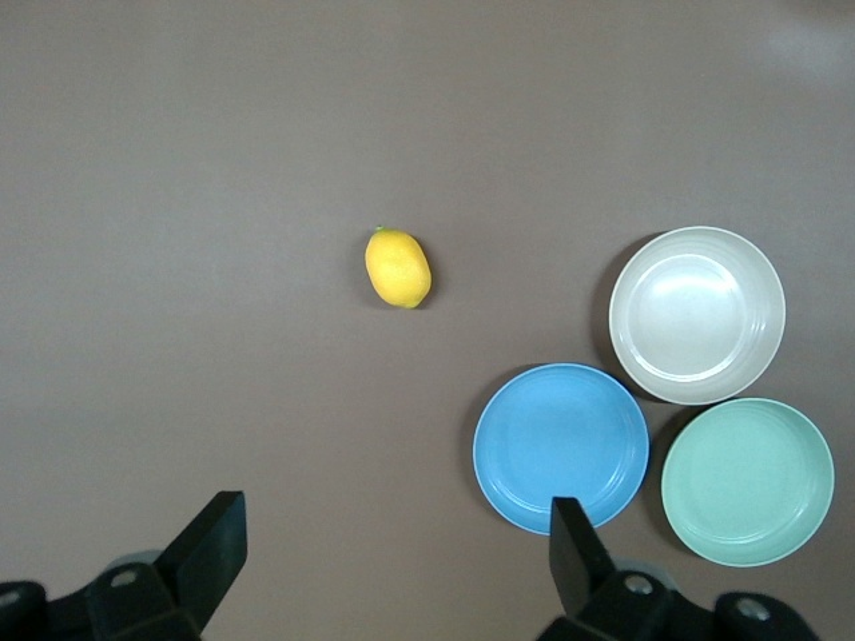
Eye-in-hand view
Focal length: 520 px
Question: Before grasping the lemon, what lateral and vertical alignment move is needed in inches?
Answer: Left by 1.0 inches, up by 3.7 inches

Question: How far forward along the approach axis does the lemon sit relative to the gripper's fingertips in inches?
Answer: 14.5 inches

